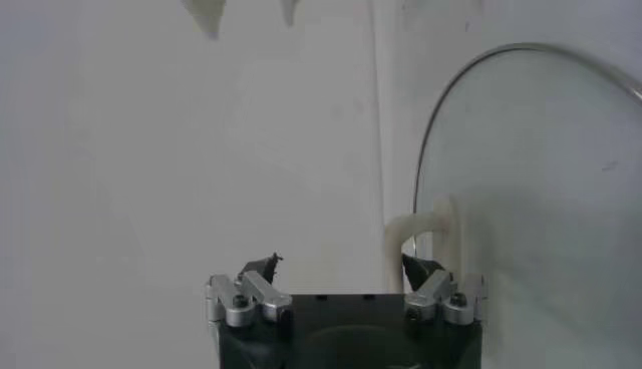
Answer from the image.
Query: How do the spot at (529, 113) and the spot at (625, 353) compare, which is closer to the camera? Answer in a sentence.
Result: The spot at (625, 353) sits closer.
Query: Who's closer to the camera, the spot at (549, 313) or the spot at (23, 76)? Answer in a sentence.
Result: I'd say the spot at (549, 313).
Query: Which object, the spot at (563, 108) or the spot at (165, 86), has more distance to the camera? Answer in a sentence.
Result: The spot at (165, 86) is more distant.
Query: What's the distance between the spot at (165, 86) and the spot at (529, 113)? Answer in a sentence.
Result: They're about 467 mm apart.
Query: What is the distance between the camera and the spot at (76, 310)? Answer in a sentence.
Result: The depth is 484 mm.
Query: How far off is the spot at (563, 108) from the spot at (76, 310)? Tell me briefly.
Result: Around 622 mm, point to point.
